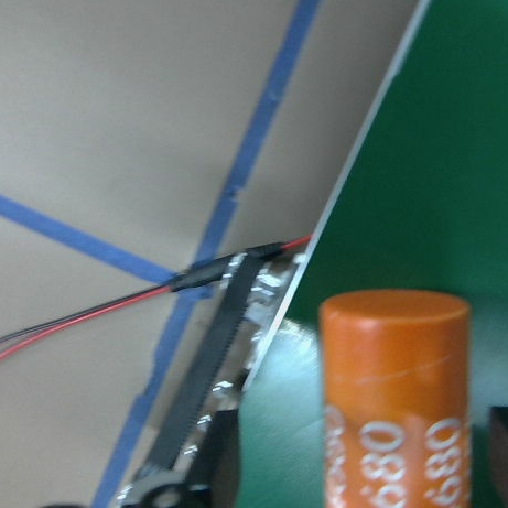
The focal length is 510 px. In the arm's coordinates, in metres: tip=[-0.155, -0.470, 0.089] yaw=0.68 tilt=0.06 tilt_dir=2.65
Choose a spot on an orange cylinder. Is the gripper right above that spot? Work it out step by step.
Orange cylinder: pixel (396, 343)
Where the gripper would land: (361, 428)
Gap right in the image ~ 0.010 m
Gap up in the image ~ 0.031 m
Image right, in the arm's axes = (cos(yaw), sin(yaw)) = (cos(0.68), sin(0.68)) = (0.778, 0.629)
Image up, in the arm's axes = (-sin(yaw), cos(yaw)) = (-0.629, 0.778)
Move = gap right * image right + gap up * image up = 0.010 * (0.778, 0.629) + 0.031 * (-0.629, 0.778) = (-0.012, 0.030) m
New position = tip + move = (-0.155, -0.470) + (-0.012, 0.030) = (-0.167, -0.440) m
Distance to move = sqrt((-0.012)**2 + 0.030**2) = 0.032 m
Lined up (within 0.02 m)? 0.032 >= 0.02, so no
